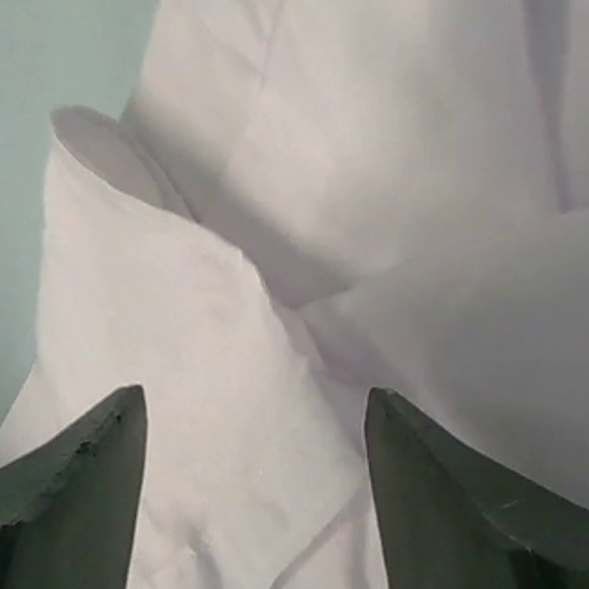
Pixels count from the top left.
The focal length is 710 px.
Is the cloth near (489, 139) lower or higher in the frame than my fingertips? higher
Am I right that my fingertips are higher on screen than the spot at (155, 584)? yes
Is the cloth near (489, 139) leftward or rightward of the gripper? right
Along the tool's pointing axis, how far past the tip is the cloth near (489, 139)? approximately 0.060 meters
